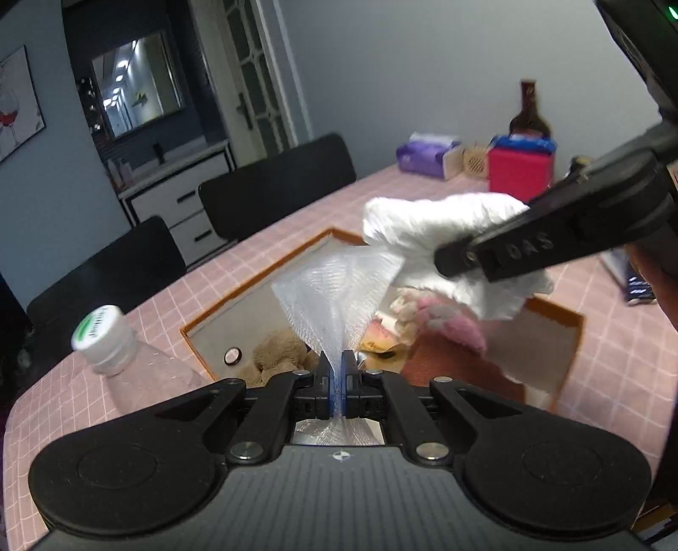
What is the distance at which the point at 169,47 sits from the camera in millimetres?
1599

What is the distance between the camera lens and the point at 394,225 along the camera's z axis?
0.601ft

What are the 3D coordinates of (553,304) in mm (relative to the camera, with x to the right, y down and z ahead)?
(164, 16, 206)

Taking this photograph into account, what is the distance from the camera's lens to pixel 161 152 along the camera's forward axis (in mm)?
1919

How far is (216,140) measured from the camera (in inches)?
77.01

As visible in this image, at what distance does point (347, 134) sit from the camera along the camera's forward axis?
3.399 ft

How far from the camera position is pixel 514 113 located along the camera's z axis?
0.556m

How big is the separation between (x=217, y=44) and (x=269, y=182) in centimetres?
144.0

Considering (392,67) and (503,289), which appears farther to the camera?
(392,67)

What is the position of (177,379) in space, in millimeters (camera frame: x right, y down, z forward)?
(-87, 51, 146)

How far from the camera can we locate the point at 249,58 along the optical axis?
1.329m

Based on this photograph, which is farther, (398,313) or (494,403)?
(398,313)

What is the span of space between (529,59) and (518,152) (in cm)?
24.2

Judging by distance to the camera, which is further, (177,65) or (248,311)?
(177,65)

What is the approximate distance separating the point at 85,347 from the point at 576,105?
779mm

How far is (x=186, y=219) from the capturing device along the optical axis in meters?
1.821

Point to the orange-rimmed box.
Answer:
(220, 312)

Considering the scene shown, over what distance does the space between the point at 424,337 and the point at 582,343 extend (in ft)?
0.702
